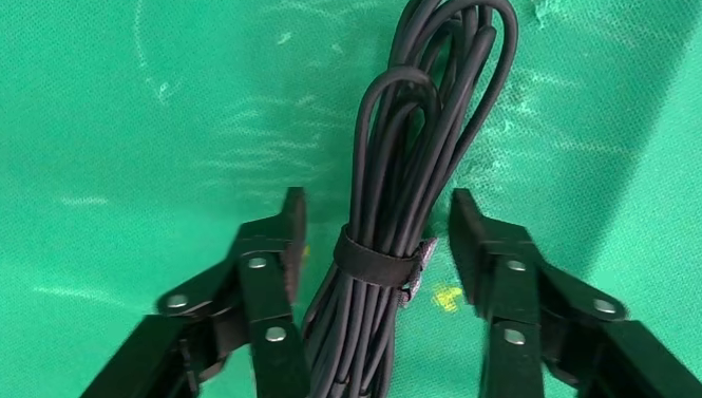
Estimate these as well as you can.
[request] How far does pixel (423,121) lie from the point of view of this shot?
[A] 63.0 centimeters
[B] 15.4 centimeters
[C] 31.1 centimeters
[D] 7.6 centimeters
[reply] B
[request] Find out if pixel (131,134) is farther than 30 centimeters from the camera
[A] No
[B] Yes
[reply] A
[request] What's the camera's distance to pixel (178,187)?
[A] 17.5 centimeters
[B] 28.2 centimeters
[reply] A
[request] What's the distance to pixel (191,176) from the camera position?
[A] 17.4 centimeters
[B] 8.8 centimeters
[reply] A
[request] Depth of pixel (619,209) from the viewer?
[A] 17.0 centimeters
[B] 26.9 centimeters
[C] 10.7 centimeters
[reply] A
